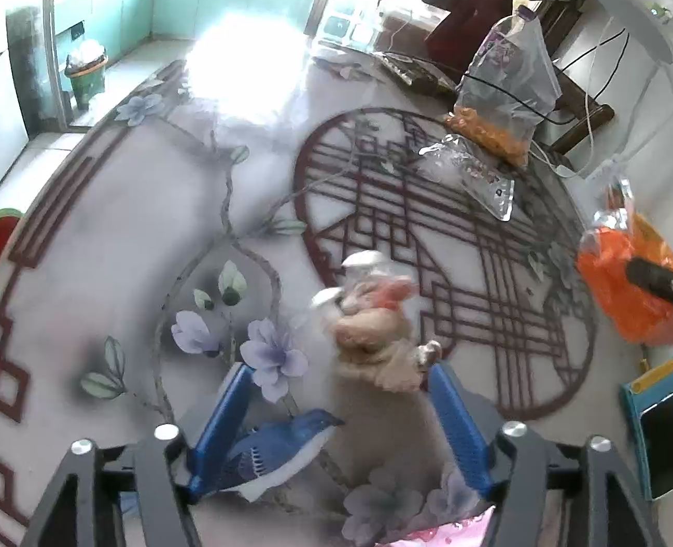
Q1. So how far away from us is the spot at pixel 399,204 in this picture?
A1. Approximately 301 millimetres.

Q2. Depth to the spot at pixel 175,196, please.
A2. That's 228 millimetres.

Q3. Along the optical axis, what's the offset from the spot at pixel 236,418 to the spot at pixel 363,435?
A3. by 91 millimetres

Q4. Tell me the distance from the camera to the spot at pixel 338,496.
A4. 156 millimetres.

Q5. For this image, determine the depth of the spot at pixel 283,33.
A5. Estimated at 483 millimetres.

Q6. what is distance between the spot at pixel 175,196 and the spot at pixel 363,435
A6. roughly 225 millimetres

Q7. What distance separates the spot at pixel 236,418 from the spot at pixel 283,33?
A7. ~649 millimetres

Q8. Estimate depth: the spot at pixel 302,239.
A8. The spot at pixel 302,239 sits about 244 millimetres away.

